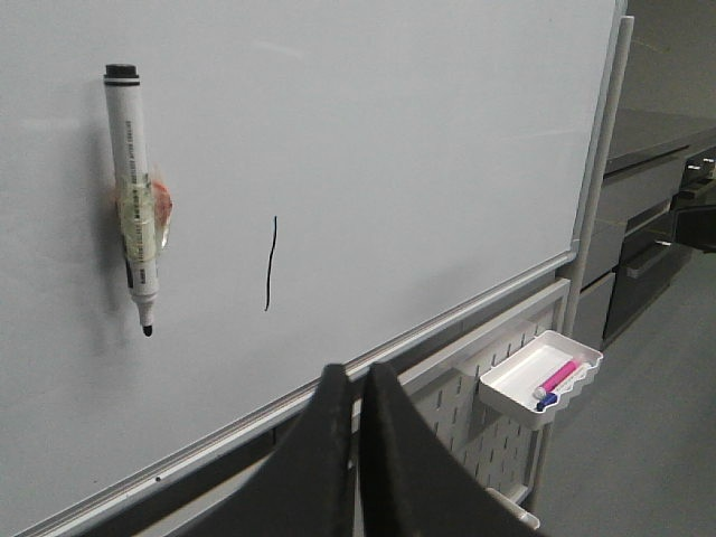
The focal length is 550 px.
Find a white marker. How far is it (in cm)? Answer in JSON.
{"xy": [135, 200], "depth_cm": 26.4}
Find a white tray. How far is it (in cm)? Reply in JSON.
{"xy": [508, 385], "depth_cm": 68.3}
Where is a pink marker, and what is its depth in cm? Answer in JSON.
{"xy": [573, 364], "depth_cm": 73.7}
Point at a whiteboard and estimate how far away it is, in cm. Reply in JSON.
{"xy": [408, 137], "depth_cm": 43.2}
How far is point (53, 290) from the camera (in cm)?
26.6
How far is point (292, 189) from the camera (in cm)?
35.0
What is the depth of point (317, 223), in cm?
37.5
